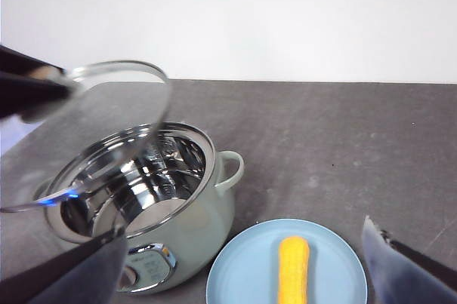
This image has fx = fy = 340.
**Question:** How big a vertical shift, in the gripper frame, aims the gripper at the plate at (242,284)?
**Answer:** 235 mm down

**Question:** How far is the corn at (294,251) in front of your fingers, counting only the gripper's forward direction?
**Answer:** roughly 256 mm

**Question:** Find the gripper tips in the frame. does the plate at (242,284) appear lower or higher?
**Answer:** lower

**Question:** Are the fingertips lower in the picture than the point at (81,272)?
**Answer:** no

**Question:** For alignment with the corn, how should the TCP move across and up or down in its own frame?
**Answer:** 62 mm to the right and 186 mm down

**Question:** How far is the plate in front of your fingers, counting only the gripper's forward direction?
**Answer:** roughly 253 mm

